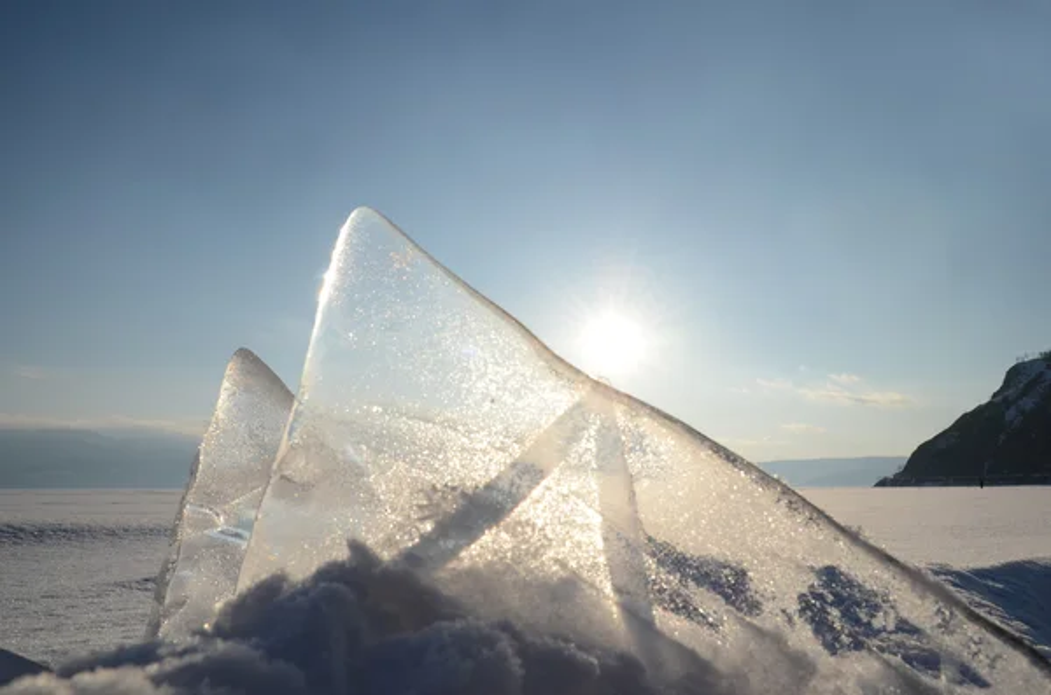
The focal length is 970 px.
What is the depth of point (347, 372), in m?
0.94
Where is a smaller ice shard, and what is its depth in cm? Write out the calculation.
Pixel: (221, 499)
Opposite edges: (176, 636), (263, 363)
Size in the image = √((263 − 176)² + (636 − 363)²) = 287 px
Real size ≈ 36.0 cm
Depth = focal length × real size / size in the image = 970 × 36.0 / 287 = 121.7 cm
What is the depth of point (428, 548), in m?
0.83
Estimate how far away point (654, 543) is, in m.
0.87
